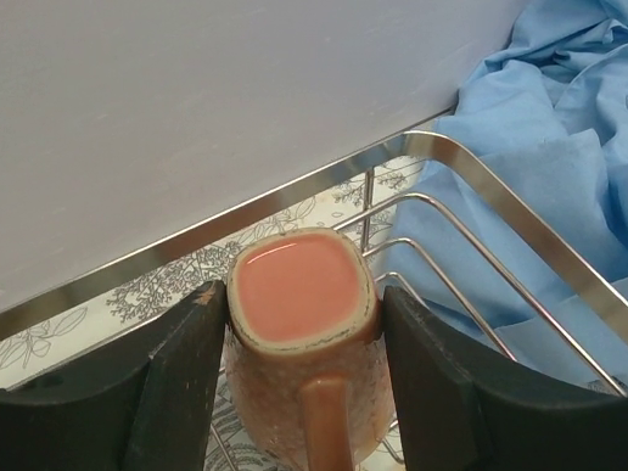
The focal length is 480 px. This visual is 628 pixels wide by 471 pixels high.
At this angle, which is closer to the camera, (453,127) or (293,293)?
(293,293)

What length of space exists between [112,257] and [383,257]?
0.162 meters

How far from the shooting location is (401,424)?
0.124 metres

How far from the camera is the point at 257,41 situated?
0.804ft

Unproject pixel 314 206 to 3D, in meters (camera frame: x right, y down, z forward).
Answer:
(0.000, -0.019, 0.308)

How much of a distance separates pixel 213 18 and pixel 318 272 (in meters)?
0.146

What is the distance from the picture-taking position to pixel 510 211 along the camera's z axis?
0.177 m

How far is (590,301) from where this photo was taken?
0.161 m

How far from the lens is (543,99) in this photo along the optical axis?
1.125ft

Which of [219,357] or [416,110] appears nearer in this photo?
[219,357]

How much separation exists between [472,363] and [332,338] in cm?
5.0

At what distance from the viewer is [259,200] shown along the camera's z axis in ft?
0.551

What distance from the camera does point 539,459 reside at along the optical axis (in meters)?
0.053

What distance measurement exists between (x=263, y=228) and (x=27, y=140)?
5.30 inches

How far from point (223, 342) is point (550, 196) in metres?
0.173

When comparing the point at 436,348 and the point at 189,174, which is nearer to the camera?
the point at 436,348

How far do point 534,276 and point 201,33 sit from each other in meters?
0.198

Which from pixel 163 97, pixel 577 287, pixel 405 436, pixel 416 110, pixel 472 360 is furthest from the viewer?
pixel 416 110

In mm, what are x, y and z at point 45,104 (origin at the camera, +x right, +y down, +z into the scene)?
(-116, -57, 204)

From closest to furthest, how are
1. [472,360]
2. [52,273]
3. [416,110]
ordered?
[472,360] → [52,273] → [416,110]

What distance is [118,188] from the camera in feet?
0.841

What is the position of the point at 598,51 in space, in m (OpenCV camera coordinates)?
(0.217, -0.140, 0.363)

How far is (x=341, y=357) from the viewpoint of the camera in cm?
13.1
